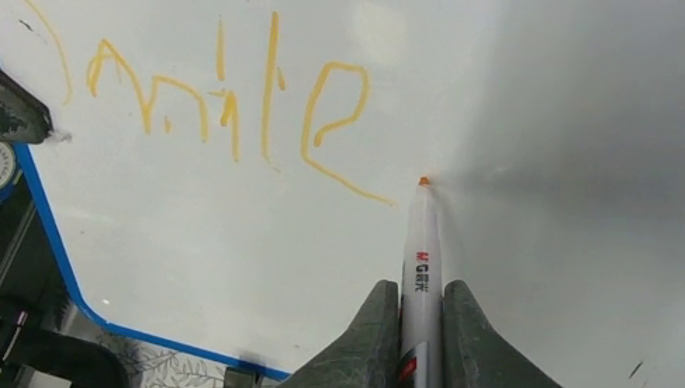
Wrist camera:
How far is the spot at pixel <546, 203> from where the picture was taken in inches? Leave out the unit.
7.1

Can you tell me whether the spot at pixel <353, 266> or the spot at pixel <447, 6> is closer to the camera?
spot at pixel <447, 6>

In this picture, how far from the camera is the spot at pixel <442, 367> in inches? Leave out the unit.
4.3

From this vantage point, how far off is the spot at pixel <303, 249> in inches? Leave out the unit.
9.1

